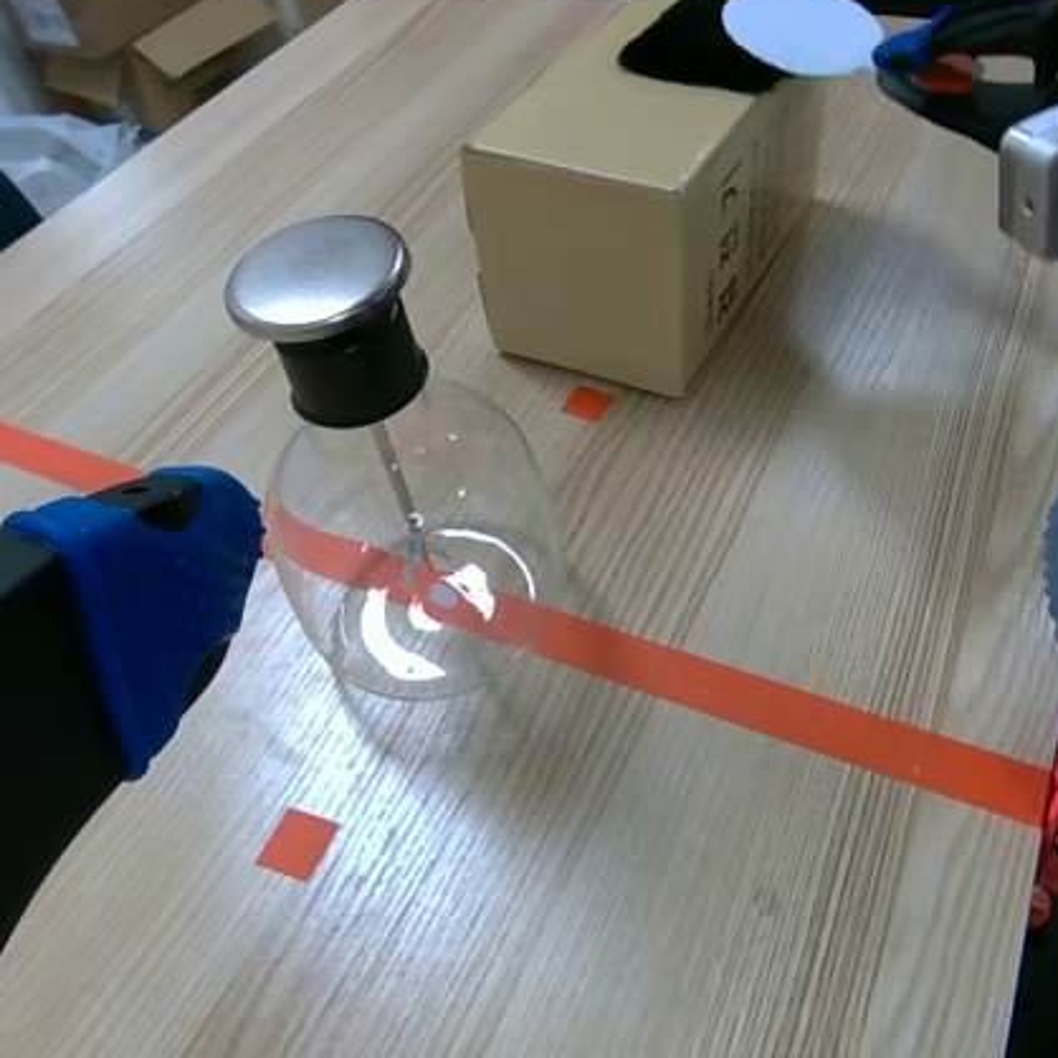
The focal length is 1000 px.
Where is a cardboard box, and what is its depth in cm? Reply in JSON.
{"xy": [631, 203], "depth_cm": 37.2}
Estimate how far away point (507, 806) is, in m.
0.312
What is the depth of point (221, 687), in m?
0.353
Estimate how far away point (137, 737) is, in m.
0.093
